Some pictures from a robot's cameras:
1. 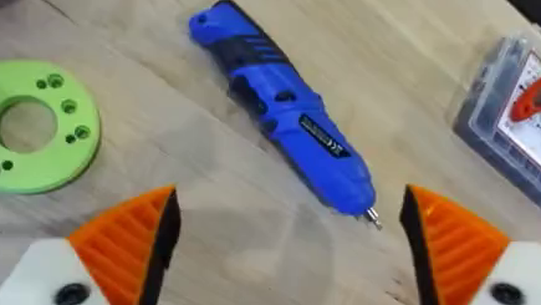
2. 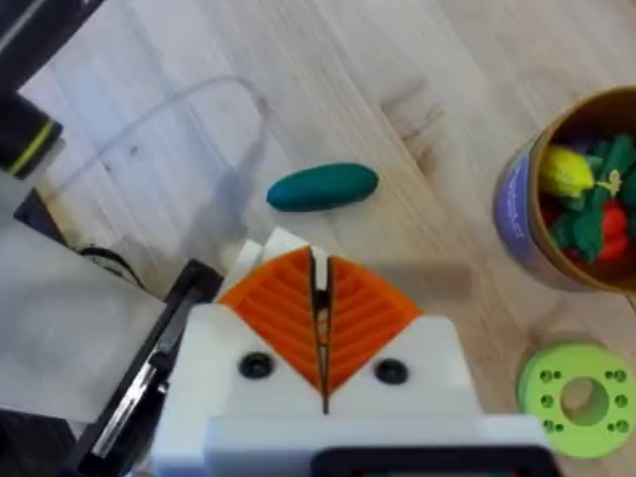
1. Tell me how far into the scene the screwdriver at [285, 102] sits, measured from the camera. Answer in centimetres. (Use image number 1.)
Approximately 35.1 centimeters
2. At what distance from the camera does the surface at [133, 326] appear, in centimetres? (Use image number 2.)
Approximately 20.2 centimeters
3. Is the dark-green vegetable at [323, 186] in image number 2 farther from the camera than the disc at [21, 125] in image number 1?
Yes
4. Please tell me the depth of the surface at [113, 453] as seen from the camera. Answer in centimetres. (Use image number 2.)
Approximately 20.8 centimeters
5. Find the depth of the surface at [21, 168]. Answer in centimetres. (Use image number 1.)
Approximately 29.6 centimeters
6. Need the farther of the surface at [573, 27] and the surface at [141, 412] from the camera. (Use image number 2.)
The surface at [573, 27]
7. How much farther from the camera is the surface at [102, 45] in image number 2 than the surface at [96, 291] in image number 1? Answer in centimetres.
30.2 centimeters
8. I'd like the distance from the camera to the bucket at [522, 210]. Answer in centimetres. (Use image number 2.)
Approximately 33.1 centimeters
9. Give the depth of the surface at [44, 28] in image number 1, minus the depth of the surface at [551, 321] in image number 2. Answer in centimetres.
-7.1 centimeters
